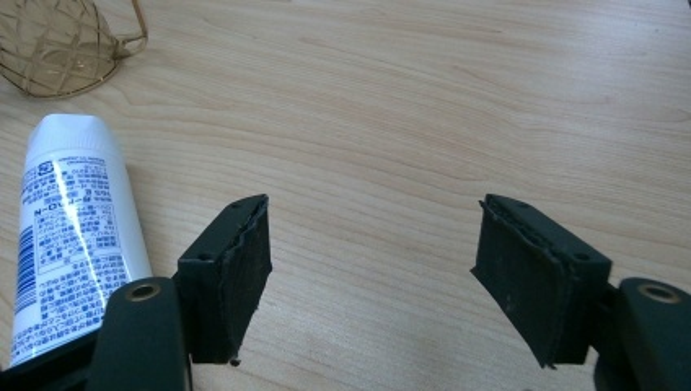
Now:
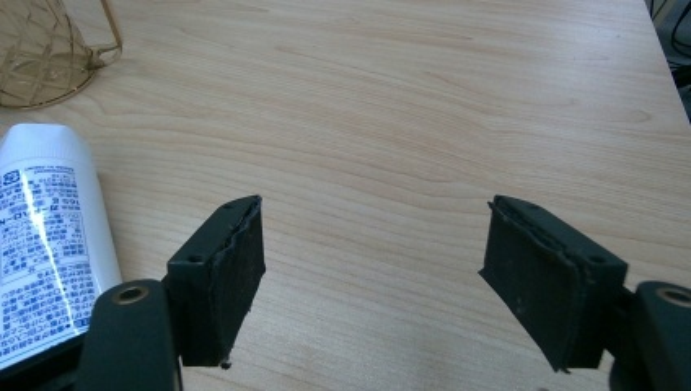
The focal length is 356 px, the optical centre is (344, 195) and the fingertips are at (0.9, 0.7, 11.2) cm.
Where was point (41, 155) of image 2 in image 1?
[73, 146]
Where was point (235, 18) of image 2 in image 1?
[259, 9]
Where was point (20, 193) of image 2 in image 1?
[54, 183]
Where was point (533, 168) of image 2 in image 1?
[566, 168]
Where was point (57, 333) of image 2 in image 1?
[93, 324]
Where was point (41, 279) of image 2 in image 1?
[76, 270]
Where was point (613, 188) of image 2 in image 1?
[652, 191]
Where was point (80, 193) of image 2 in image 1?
[111, 184]
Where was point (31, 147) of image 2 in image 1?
[64, 138]
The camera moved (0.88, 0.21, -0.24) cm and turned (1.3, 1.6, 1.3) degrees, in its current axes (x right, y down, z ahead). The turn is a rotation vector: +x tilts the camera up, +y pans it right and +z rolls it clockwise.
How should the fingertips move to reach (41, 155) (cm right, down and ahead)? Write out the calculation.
In image 1: (73, 146)
Lens distortion: small
With the camera's turn undone = (73, 146) rotated by (-1.3, -1.6, -1.3) degrees = (57, 160)
Shift in x = 57 − 41 = 16 px
Pixels from centre = 57 − 344 = -287 px
Depth = (focal length × move right − pixels from centre × move ahead) ÷ shift = (356 × 0.88 − (-287) × (-0.24)) ÷ 16 = (313.28 − 68.88) ÷ 16 = 244.4 ÷ 16 = 15.3 cm
Right of the camera ≈ -13.2 cm
Down from the camera ≈ -1.7 cm
Offset = (right, down, depth) − fingertips = (-13.2, -1.7, 15.3) − (0.9, 0.7, 11.2) = (-14.1, -2.4, 4.1) cm
If I closed now, would that point be between the fingertips? no
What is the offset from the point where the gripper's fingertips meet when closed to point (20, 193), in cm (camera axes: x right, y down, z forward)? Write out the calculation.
In image 1: (54, 183)
Lens distortion: small
With the camera's turn undone = (54, 183) rotated by (-1.3, -1.6, -1.3) degrees = (37, 198)
Shift in x = 37 − 20 = 17 px
Pixels from centre = 37 − 344 = -307 px
Depth = (focal length × move right − pixels from centre × move ahead) ÷ shift = (356 × 0.88 − (-307) × (-0.24)) ÷ 17 = (313.28 − 73.68) ÷ 17 = 239.6 ÷ 17 = 14.1 cm
Right of the camera ≈ -13.0 cm
Down from the camera ≈ -0.1 cm
Offset = (right, down, depth) − fingertips = (-13.0, -0.1, 14.1) − (0.9, 0.7, 11.2) = (-13.9, -0.8, 2.9) cm
If I closed now, would that point be between the fingertips? no
